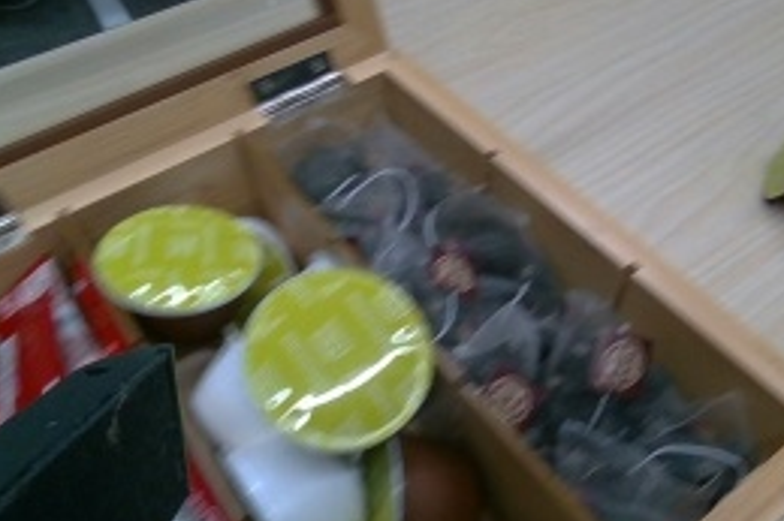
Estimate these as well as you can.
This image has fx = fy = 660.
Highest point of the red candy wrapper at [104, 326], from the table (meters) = 0.06
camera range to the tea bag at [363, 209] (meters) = 0.24
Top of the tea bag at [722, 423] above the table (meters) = 0.06
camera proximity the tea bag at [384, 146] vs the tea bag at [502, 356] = tea bag at [502, 356]
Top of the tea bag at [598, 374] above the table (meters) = 0.06
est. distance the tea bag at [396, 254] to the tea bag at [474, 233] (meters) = 0.03
